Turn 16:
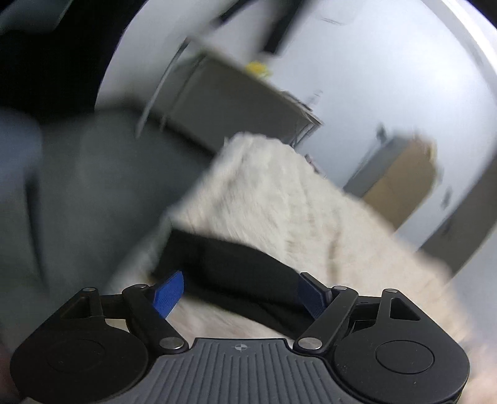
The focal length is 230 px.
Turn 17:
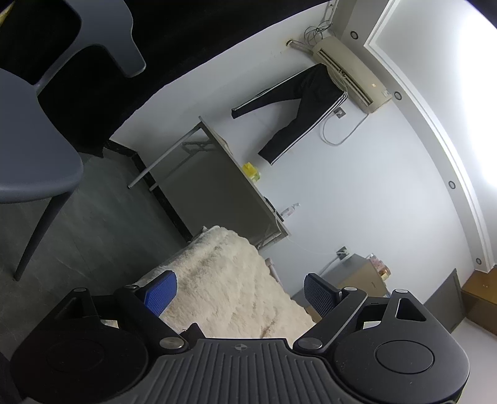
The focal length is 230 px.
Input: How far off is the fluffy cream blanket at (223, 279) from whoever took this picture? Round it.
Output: 51 centimeters
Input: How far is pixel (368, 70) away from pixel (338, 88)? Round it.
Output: 42 centimeters
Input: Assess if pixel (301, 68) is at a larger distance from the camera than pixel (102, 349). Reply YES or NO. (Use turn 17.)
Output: YES
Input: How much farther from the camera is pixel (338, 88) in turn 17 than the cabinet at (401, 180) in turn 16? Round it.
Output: 47 centimeters
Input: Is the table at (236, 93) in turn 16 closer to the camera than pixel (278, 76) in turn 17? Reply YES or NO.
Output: YES
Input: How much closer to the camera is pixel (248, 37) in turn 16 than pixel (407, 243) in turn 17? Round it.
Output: 49 centimeters
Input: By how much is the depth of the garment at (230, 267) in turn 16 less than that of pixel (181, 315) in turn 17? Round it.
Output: 8 centimeters
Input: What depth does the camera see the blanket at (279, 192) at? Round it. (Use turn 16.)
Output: 46 centimeters
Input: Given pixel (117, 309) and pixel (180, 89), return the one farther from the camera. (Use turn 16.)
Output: pixel (180, 89)
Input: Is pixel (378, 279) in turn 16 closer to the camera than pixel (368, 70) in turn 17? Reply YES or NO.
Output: YES
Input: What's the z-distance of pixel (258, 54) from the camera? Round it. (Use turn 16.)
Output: 138 centimeters
